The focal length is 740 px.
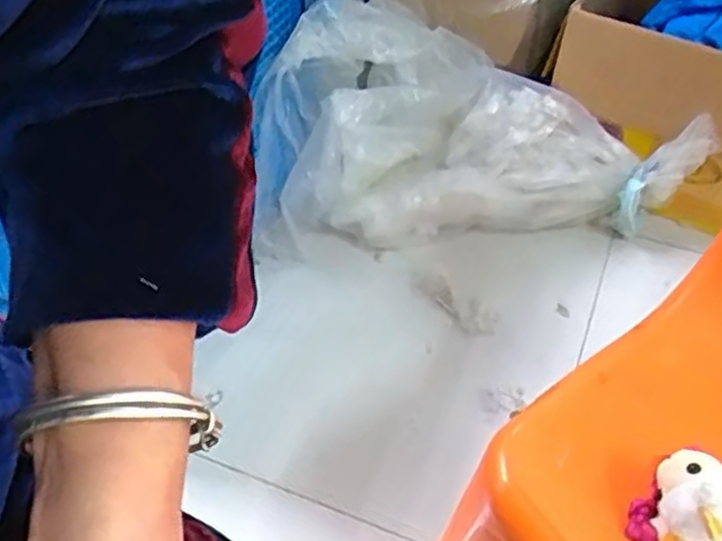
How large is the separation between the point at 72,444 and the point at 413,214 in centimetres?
81.7

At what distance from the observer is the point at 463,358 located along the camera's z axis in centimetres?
96.5

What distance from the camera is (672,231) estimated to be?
44.33 inches

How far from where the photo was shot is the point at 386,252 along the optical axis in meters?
1.083

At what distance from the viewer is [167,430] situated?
0.804ft

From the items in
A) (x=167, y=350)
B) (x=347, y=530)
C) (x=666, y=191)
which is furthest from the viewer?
(x=666, y=191)

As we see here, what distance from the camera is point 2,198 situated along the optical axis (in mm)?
283

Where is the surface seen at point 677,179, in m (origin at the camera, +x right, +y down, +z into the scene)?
(0.457, -0.131, 1.050)

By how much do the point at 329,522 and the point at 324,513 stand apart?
11mm

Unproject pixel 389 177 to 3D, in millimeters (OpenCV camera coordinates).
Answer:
(40, -129, 1022)

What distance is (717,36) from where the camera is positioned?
1.061 meters

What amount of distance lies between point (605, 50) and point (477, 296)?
1.363 ft

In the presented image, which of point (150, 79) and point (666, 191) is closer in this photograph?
point (150, 79)

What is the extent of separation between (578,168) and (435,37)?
10.90 inches

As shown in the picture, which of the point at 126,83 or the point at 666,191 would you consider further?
the point at 666,191

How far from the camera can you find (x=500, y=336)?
3.301 feet

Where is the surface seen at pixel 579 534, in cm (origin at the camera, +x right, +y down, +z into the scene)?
(13.4, 16.2, 45.2)

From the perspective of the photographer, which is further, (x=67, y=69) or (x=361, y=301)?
(x=361, y=301)

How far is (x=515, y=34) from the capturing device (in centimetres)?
114.0

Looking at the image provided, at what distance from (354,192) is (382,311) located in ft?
0.558

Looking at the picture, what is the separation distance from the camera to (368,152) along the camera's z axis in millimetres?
1001

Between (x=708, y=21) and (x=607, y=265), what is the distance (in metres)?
0.403

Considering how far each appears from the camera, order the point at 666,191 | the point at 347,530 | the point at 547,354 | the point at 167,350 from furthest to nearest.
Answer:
the point at 666,191
the point at 547,354
the point at 347,530
the point at 167,350
